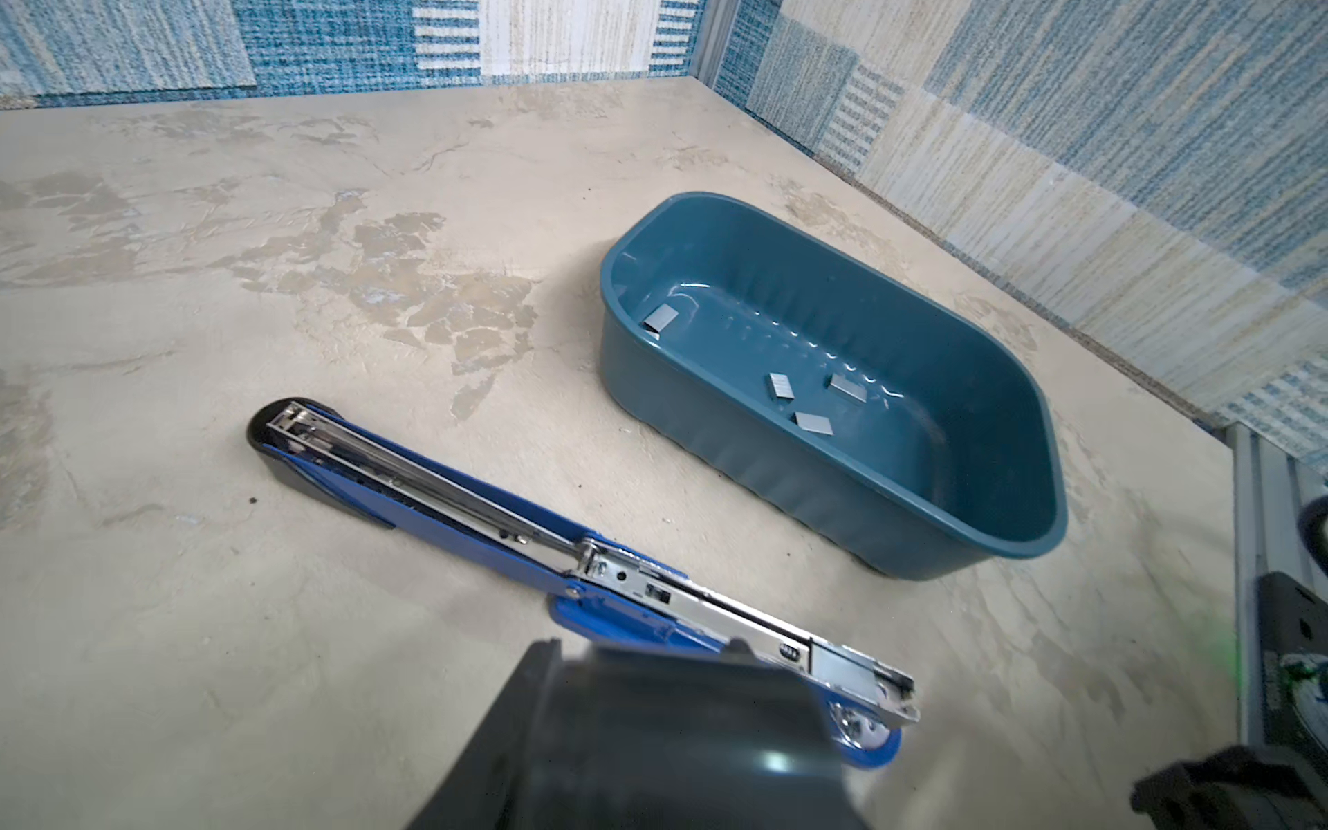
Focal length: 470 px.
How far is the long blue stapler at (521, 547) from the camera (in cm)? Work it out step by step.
Real size ≈ 27.8 cm
Opposite edges: (251, 417), (902, 730)
Size in pixels = sqrt((902 - 251)^2 + (730 - 417)^2) = 722 px
Distance = focal length * real size / size in pixels = 470 * 27.8 / 722 = 18.1 cm
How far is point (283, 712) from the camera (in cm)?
15.6
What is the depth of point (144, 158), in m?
0.298
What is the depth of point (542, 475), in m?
0.232
